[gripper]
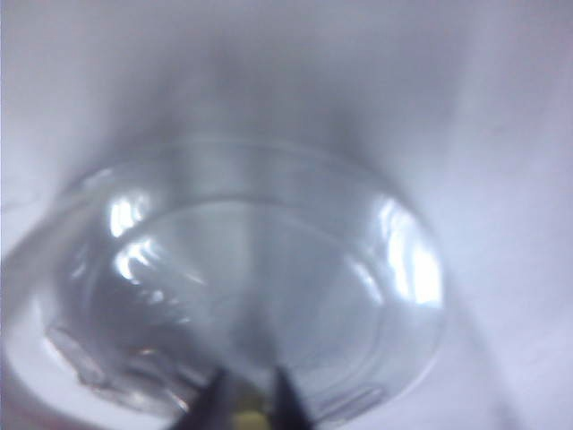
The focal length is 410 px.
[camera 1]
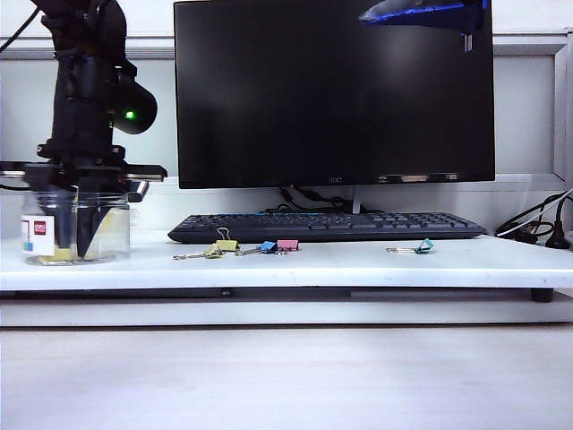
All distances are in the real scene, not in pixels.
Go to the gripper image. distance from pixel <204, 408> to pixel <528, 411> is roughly 0.09 m
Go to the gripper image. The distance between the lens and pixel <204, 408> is 0.08 m.
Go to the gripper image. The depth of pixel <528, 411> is 0.11 m.
